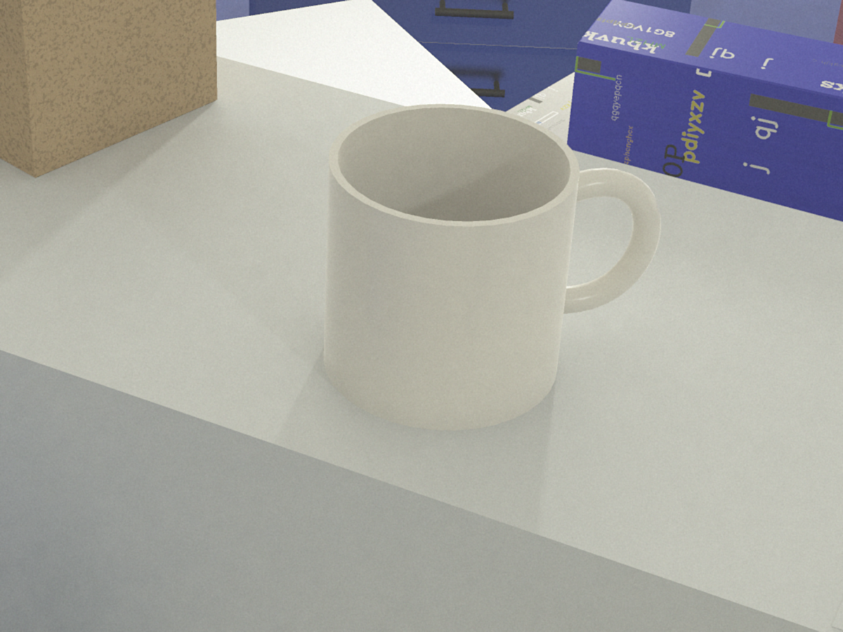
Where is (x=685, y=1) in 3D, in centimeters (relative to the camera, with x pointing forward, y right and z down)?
(234.8, 34.7, -41.4)

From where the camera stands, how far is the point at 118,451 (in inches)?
24.83

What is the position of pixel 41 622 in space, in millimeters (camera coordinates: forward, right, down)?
(700, -149, 120)

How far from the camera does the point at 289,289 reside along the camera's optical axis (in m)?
0.673

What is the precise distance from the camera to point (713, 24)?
84.1 cm

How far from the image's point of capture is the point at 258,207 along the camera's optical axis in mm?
722

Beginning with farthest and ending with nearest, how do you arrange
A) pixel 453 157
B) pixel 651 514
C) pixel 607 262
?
pixel 607 262 → pixel 453 157 → pixel 651 514

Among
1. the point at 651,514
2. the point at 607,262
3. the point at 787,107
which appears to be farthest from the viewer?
the point at 787,107

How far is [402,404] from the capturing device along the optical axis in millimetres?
603

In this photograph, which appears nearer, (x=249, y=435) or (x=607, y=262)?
(x=249, y=435)

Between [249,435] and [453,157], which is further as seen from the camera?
[453,157]

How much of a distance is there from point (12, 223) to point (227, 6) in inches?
108.96

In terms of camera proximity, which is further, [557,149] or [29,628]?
[29,628]

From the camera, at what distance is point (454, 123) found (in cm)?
63.1

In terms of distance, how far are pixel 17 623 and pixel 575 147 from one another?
1.107ft

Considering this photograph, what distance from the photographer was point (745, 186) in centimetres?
82.3

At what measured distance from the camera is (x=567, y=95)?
985mm

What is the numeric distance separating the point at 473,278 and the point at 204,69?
0.840 ft

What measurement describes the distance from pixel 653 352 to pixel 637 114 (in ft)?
0.670

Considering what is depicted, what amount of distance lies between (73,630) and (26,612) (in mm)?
22

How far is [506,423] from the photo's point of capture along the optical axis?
61.1 cm

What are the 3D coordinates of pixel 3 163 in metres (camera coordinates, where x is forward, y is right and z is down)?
(0.741, -0.173, -0.063)

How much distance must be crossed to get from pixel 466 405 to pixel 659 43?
0.934 feet
